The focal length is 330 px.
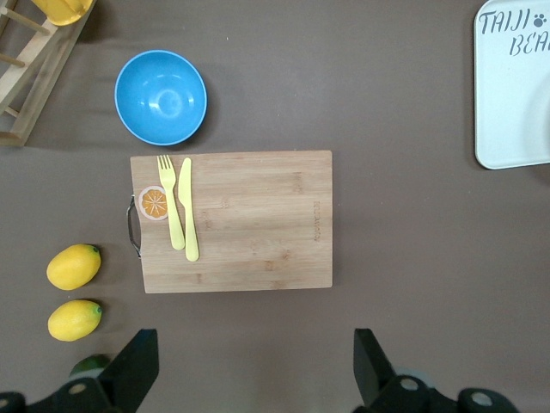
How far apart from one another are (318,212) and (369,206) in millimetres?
92

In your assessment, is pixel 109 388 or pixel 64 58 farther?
pixel 64 58

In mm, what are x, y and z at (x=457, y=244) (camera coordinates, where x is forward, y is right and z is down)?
(587, 319, 61)

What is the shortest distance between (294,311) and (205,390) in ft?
0.76

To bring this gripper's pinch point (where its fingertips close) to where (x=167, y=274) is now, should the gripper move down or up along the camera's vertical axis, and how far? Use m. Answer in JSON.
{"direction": "down", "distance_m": 0.049}

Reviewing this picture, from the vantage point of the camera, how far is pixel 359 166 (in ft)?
1.83

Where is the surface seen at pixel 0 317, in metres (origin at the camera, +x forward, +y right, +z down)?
(0.595, -0.499, 0.192)

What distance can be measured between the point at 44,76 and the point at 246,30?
320mm

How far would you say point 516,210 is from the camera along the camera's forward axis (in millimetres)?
578

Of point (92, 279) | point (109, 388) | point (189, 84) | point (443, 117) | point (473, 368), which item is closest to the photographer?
point (109, 388)

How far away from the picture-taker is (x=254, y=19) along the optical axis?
0.52m

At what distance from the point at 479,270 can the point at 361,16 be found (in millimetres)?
479

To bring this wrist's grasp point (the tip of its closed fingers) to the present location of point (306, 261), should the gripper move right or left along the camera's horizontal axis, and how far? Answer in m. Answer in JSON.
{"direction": "right", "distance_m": 0.059}

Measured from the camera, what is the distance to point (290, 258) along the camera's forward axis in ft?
1.88

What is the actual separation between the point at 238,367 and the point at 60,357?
33.0cm

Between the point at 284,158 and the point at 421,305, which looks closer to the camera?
the point at 284,158

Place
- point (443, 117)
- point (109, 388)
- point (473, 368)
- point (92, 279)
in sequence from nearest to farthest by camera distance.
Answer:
point (109, 388), point (443, 117), point (92, 279), point (473, 368)

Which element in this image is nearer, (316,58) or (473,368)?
(316,58)

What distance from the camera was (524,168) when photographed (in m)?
0.56

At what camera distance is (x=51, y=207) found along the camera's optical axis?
562 mm

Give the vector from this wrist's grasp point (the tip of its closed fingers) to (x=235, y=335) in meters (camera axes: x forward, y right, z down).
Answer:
(0.446, -0.067, 0.168)

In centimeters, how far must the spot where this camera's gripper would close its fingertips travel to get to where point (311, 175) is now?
40.6

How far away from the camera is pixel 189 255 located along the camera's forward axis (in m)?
0.56

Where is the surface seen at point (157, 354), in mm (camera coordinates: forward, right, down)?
(151, -55, 66)

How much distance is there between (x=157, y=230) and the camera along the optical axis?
0.56m

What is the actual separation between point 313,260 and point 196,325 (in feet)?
0.81

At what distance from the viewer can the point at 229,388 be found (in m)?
0.63
